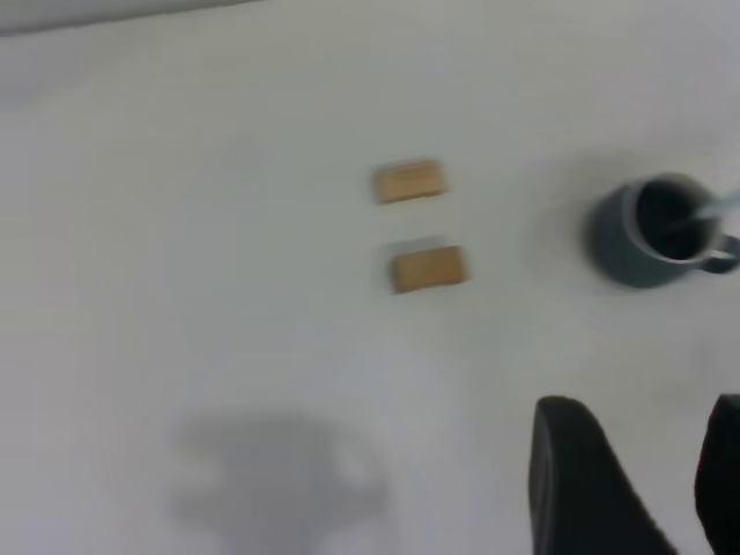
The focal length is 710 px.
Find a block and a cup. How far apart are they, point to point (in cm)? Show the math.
Block: at (437, 266), depth ≈ 61.5 cm
Cup: at (645, 242), depth ≈ 61.4 cm
Difference in the image plane ≈ 18.0 cm
Depth difference = 61.5 - 61.4 = 0.1 cm
Distance = sqrt(difference in the image plane^2 + depth difference^2) = sqrt(18.0^2 + 0.1^2) = 18.0 cm
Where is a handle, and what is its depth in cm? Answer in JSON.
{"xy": [723, 260], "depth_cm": 63.1}
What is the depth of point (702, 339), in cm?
64.7
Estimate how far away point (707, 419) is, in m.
0.121
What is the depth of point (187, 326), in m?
0.619
